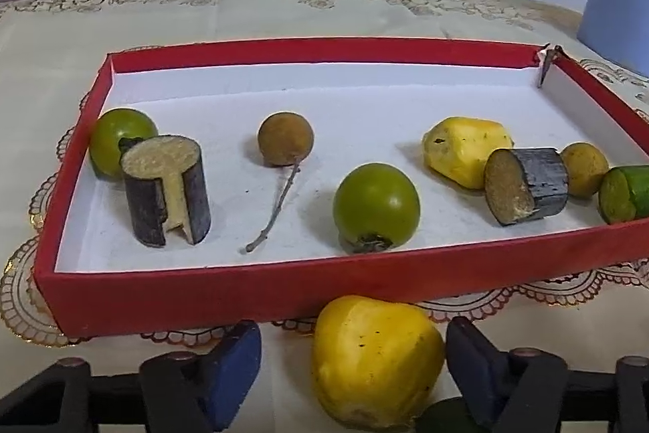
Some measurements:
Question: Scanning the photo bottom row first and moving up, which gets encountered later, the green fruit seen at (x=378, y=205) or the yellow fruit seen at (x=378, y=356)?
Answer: the green fruit

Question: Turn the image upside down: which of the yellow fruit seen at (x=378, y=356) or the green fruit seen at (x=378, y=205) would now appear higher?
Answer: the yellow fruit

